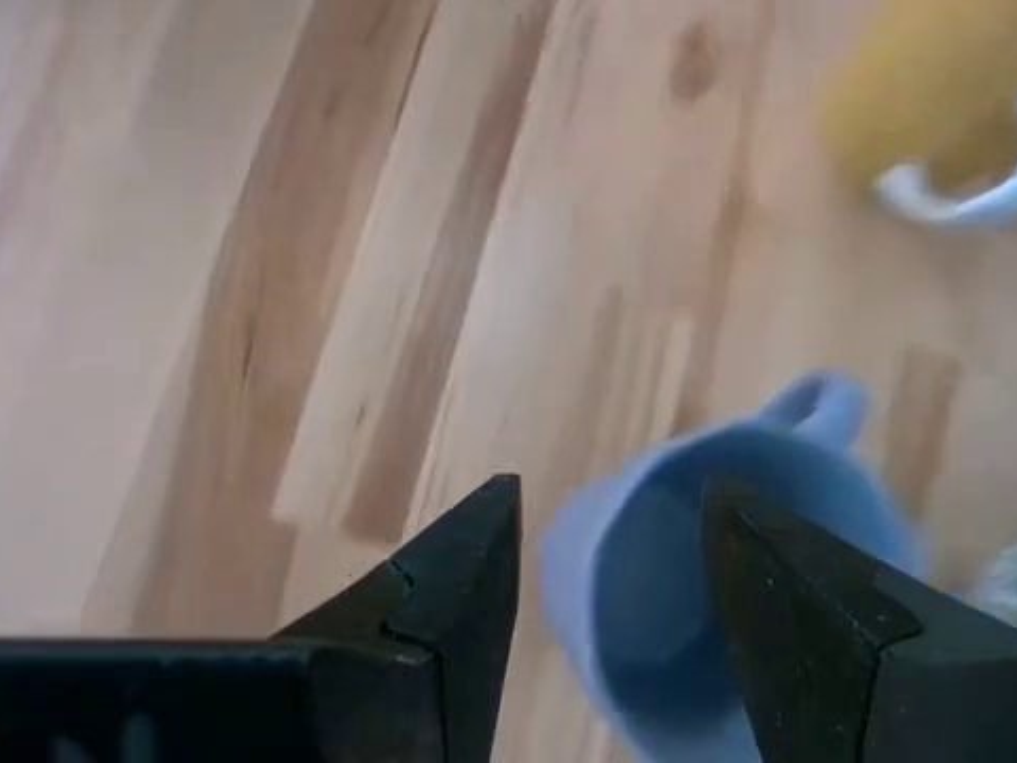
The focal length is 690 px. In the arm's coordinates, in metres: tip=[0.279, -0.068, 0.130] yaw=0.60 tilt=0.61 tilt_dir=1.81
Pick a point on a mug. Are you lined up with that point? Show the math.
Mug: pixel (982, 85)
Spot straight below the gripper: (498, 524)
Error right in the picture ≈ 0.146 m
Error up in the picture ≈ 0.139 m
Picture right, in the arm's axes = (cos(yaw), sin(yaw)) = (cos(0.60), sin(0.60)) = (0.825, 0.565)
Picture up, in the arm's axes = (-sin(yaw), cos(yaw)) = (-0.565, 0.825)
Move = error right × picture right + error up × picture up = 0.146 × (0.825, 0.565) + 0.139 × (-0.565, 0.825) = (0.042, 0.197) m
Goal = tip + move = (0.279, -0.068) + (0.042, 0.197) = (0.321, 0.129) m
Length of the move = √(0.042² + 0.197²) = 0.201 m
Lined up (within 0.02 m)? 0.201 ≥ 0.02, so no
